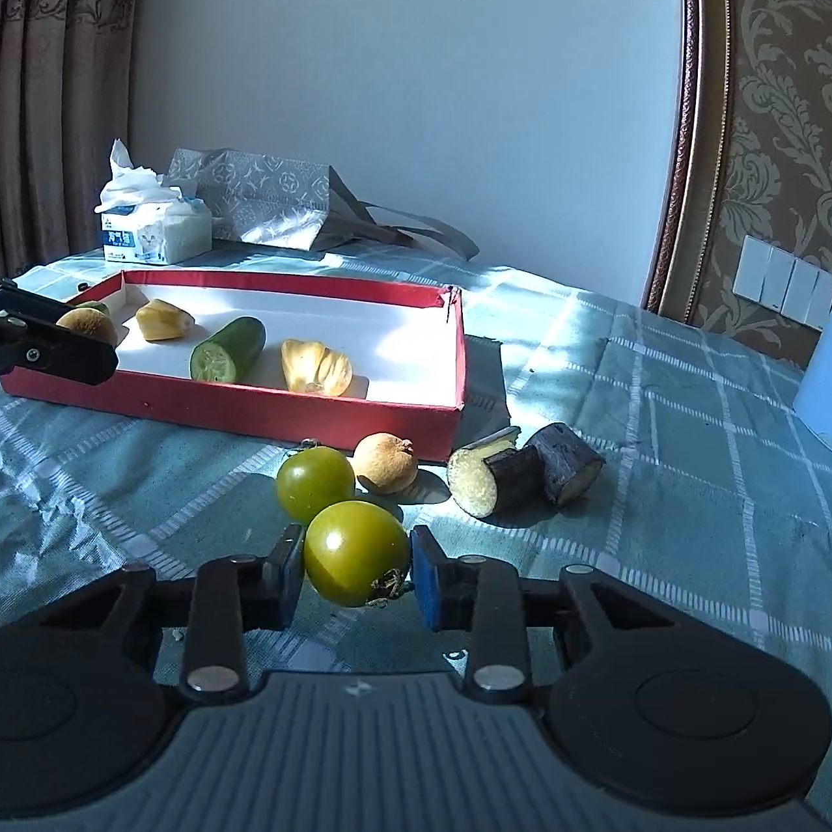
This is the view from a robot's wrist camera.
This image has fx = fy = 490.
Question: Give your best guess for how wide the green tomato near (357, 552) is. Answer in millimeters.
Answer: 29mm

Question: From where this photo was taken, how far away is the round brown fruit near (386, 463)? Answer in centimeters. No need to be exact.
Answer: 22cm

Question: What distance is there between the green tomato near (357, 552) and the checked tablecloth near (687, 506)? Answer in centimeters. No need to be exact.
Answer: 22cm

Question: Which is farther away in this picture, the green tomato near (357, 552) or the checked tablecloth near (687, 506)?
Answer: the checked tablecloth

